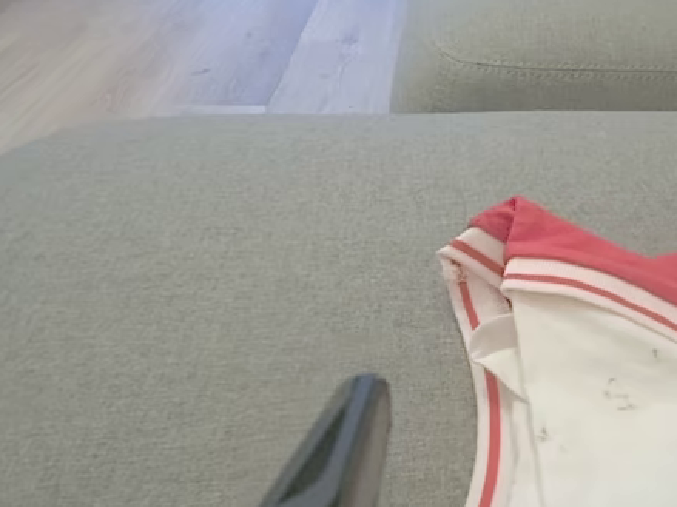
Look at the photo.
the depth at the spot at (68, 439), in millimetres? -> 262mm
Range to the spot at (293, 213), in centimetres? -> 36.0cm
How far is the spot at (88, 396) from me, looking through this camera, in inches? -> 10.9in
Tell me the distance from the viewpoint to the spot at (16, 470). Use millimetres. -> 256mm
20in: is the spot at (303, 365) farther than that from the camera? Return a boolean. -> false
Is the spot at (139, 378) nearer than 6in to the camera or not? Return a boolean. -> false
